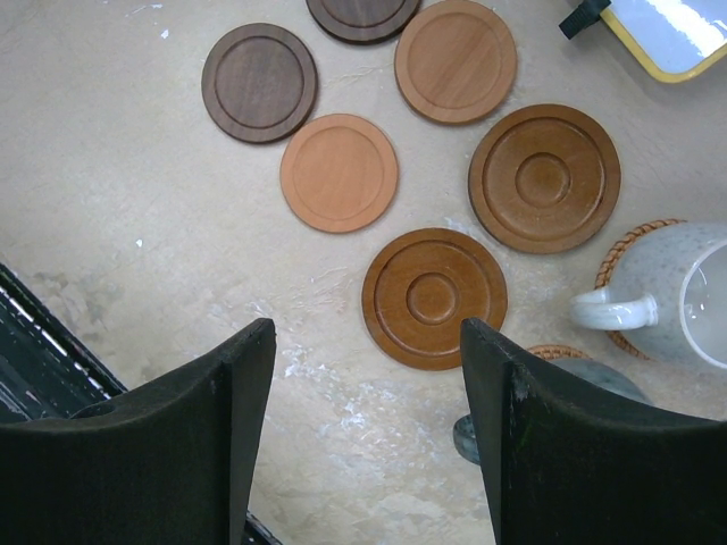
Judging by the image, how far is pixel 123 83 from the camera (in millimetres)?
350

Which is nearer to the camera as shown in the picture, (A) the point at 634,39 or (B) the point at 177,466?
(B) the point at 177,466

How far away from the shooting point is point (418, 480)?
1.185 feet

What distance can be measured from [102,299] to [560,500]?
1.268ft

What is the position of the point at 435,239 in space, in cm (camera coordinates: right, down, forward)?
(4.9, -3.0, 33.7)

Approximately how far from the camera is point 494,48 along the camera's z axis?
0.326 meters

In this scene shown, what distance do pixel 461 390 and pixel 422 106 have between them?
0.723ft

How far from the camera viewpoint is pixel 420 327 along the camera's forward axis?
1.126 feet

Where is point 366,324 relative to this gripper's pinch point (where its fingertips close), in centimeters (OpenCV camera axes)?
(-0.3, 1.9, 19.5)

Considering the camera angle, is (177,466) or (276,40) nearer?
(177,466)

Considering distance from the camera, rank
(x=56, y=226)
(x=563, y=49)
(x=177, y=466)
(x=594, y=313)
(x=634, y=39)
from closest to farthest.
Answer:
(x=177, y=466), (x=594, y=313), (x=634, y=39), (x=563, y=49), (x=56, y=226)

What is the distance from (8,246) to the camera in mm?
366

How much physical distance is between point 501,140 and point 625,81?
103 mm

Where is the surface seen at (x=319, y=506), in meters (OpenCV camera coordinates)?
(-0.043, 0.190, 0.368)

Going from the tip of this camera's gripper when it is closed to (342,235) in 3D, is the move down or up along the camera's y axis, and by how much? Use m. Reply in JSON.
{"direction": "up", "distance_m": 0.049}

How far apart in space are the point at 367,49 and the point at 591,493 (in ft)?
1.125

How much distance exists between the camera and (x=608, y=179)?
324mm

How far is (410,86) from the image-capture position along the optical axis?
0.331m

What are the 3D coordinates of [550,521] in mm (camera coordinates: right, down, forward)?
(32, 43, 78)

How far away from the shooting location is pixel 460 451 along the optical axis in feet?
0.936

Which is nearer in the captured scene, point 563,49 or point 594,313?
point 594,313

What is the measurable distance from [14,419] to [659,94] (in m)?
0.573

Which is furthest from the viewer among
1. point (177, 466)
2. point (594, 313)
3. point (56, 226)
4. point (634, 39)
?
point (56, 226)

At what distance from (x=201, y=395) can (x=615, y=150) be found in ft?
1.106

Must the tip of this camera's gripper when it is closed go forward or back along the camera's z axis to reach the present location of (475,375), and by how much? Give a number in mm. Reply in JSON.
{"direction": "back", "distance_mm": 20}

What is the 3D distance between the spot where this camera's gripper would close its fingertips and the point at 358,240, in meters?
0.204

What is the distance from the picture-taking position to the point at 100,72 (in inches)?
13.78
